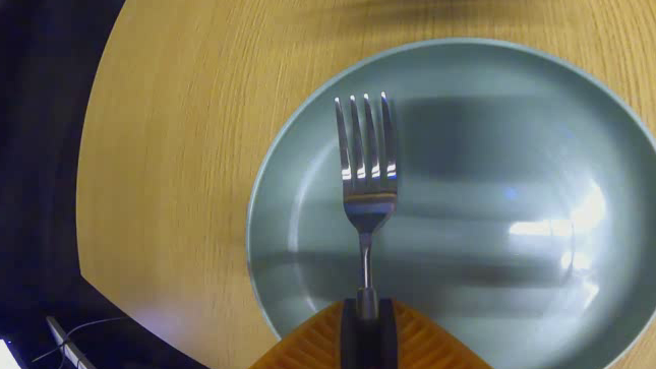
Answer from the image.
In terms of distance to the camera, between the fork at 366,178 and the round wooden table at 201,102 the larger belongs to the round wooden table.
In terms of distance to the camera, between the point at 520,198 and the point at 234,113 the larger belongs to the point at 234,113.
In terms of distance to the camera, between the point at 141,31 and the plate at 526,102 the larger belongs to the point at 141,31.
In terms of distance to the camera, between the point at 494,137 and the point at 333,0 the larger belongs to the point at 333,0.
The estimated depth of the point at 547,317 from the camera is 12.6 centimeters.
